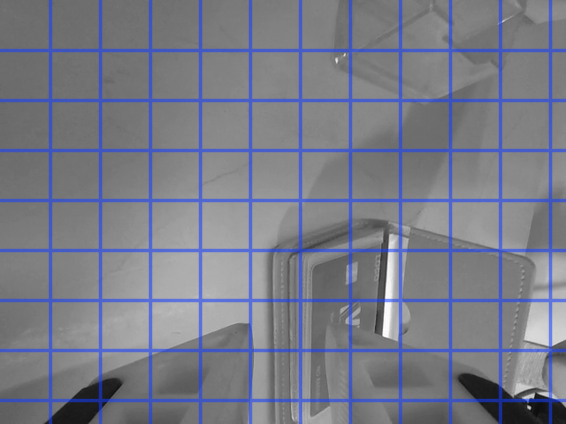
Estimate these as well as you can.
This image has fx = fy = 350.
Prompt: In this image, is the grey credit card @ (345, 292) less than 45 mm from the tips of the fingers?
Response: no

